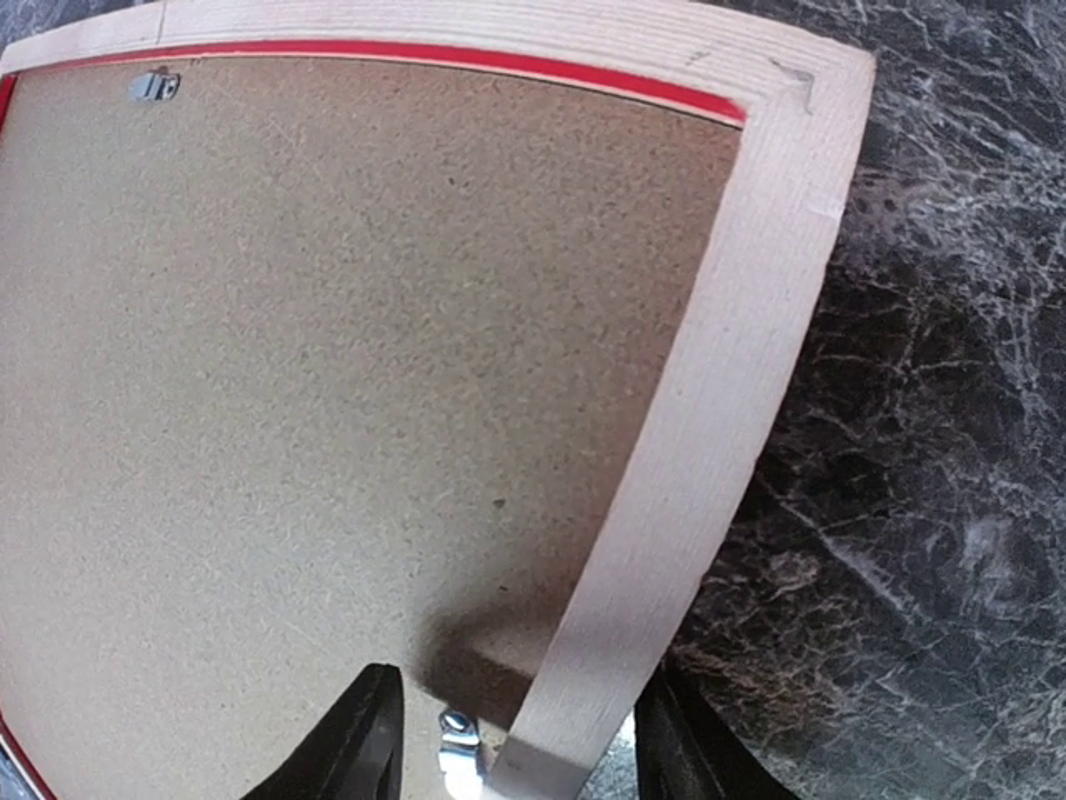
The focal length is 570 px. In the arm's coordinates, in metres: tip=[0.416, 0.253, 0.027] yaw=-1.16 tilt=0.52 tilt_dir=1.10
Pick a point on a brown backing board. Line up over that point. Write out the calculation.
Brown backing board: at (330, 309)
Going straight down, the gripper lands at: (520, 690)
Offset right in the picture ≈ -0.038 m
Offset up in the picture ≈ 0.069 m
Picture right, in the arm's axes = (cos(yaw), sin(yaw)) = (cos(-1.16), sin(-1.16)) = (0.399, -0.917)
Picture up, in the arm's axes = (-sin(yaw), cos(yaw)) = (0.917, 0.399)
Move = offset right · picture right + offset up · picture up = -0.038 · (0.399, -0.917) + 0.069 · (0.917, 0.399) = (0.048, 0.062) m
Target = tip + move = (0.416, 0.253) + (0.048, 0.062) = (0.464, 0.315) m
Length of the move = √(0.048² + 0.062²) = 0.078 m
Lined up before moving (within 0.02 m)? 0.078 ≥ 0.02, so no
